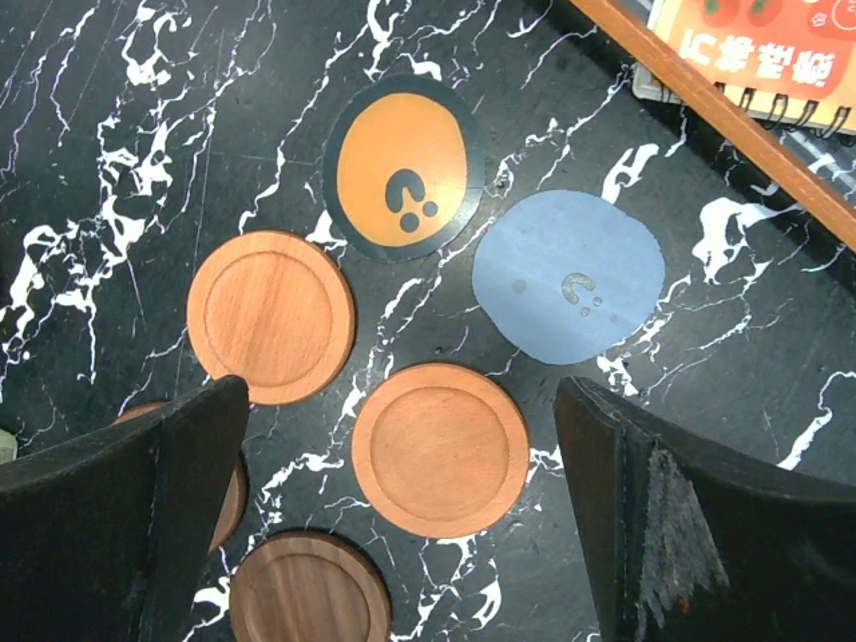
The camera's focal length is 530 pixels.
How far is the grey-blue coaster at column 569, row 273 located from the orange-brown coaster at column 442, row 440? A rough figure will do. -> 10 cm.
Please work out how wide the orange-brown coaster at column 442, row 440 is. A rough figure will do. -> 9 cm.
Width across the grey-blue coaster at column 569, row 273, please. A rough figure will do. -> 8 cm.
what is distance of the grey-blue coaster at column 569, row 273 to the camera
A rough figure will do. -> 25 cm.
